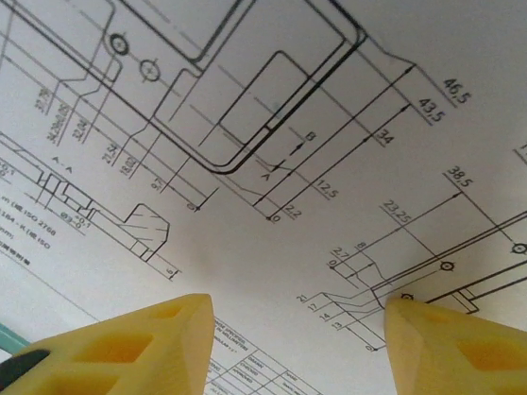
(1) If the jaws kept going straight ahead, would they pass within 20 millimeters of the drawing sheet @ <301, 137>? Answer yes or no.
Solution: No.
